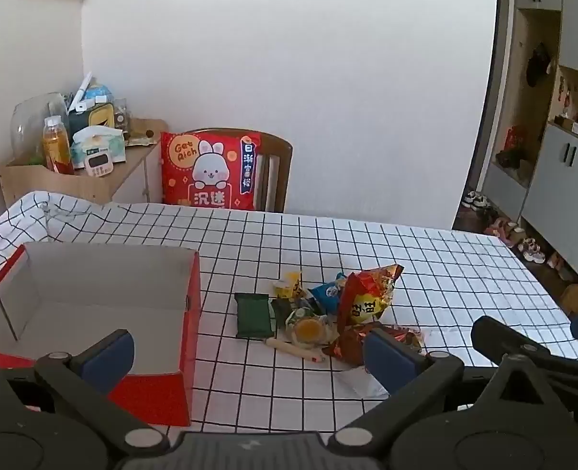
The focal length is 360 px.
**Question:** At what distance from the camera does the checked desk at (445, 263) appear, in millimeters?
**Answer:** 696

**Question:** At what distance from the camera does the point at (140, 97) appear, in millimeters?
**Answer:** 1192

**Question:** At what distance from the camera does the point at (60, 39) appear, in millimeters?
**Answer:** 878

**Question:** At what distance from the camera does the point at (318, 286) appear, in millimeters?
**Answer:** 596

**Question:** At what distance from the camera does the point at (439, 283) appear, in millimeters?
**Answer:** 634

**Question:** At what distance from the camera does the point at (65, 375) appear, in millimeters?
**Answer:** 73

